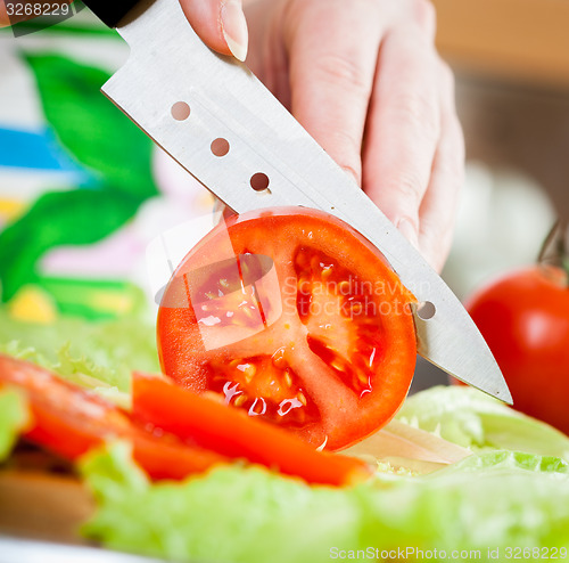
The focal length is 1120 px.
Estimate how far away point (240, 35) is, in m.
0.28
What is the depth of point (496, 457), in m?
0.29
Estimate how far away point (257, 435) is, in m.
0.23
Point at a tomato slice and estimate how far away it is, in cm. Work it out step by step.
Location: (290, 324)
Endpoints: (176, 271), (411, 378)
Size in the image = sqrt((411 - 176)**2 + (378 - 271)**2) = 258 px
Real size ~ 6.4 cm
Distance = focal length * real size / size in the image = 1120 * 6.4 / 258 = 27.8 cm
